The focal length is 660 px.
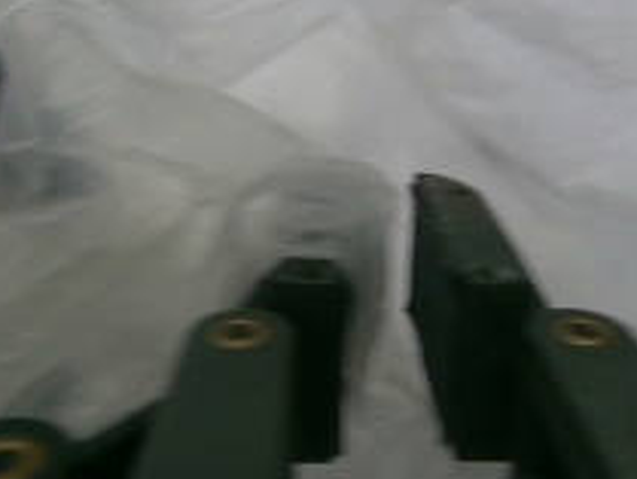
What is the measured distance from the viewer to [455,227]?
92 millimetres

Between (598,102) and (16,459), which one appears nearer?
(16,459)

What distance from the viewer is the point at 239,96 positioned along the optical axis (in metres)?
0.164

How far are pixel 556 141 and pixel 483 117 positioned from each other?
1.9 centimetres

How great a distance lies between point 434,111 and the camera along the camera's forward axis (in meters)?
0.162

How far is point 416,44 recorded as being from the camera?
0.165m

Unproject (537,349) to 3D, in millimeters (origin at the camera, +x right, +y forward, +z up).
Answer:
(24, 71, -12)

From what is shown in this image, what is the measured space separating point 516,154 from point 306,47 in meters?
0.059

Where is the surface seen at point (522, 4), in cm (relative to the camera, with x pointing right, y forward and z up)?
(5.3, 16.6, 6.0)

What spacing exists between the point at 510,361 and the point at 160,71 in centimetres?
12.4

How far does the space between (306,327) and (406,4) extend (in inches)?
4.47

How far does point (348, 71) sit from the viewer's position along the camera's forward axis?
0.535 ft

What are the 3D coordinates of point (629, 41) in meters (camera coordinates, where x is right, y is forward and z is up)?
(0.078, 0.161, 0.050)

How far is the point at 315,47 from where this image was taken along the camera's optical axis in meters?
0.166

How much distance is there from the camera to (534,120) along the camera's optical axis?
0.161 metres

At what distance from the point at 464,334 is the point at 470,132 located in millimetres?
93

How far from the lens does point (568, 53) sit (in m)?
0.162

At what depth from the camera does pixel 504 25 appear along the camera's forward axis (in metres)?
0.165

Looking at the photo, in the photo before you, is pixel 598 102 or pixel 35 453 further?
pixel 598 102
